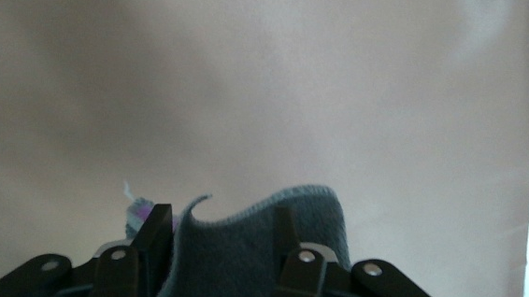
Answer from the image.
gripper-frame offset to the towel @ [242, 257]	right 0.009 m, down 0.001 m, back 0.014 m
